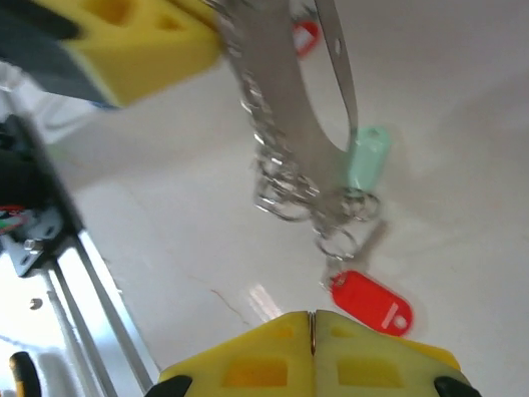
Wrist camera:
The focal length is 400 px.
How far ahead of the fingertips is the red-tagged key located at (380, 308), measured along the gripper's pointing direction?
About 0.094 meters along the axis.
How far across, left or right, is the red-tagged key located at (380, 308) from the jaws?
From here, 0.037 meters to the right.
